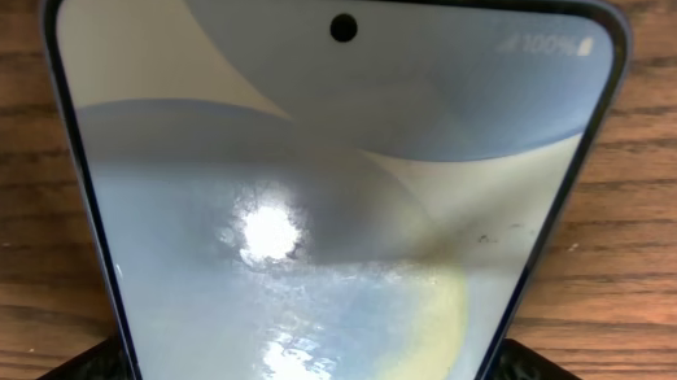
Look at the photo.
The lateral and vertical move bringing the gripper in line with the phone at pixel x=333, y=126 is 0cm to the right and 6cm up.
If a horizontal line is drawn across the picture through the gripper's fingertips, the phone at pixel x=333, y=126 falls above it.
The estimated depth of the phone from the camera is 6cm.
